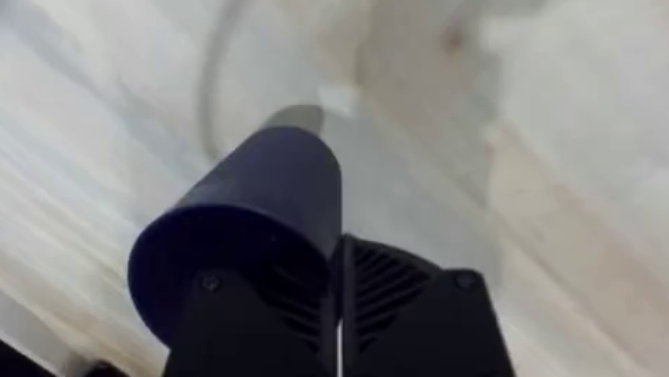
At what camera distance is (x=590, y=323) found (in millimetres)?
349

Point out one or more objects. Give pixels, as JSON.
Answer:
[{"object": "cup", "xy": [250, 220]}]

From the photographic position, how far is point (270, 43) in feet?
0.935

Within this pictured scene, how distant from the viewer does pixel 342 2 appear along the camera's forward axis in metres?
0.275

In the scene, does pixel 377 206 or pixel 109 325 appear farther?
pixel 109 325

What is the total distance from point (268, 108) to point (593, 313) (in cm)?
25.3

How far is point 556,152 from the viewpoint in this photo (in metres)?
0.303

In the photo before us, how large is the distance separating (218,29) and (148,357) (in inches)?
9.58

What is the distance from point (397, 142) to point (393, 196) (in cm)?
3.5

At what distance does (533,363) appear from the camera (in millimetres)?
364

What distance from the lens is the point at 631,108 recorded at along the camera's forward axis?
0.953ft

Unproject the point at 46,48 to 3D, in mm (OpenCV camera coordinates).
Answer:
(-161, -78, 291)

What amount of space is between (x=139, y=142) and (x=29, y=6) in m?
0.091

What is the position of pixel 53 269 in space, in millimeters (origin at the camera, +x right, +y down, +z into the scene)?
(-193, 56, 352)

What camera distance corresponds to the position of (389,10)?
275 mm

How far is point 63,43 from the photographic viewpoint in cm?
28.9

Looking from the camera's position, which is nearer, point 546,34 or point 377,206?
point 546,34

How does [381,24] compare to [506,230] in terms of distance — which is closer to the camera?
[381,24]
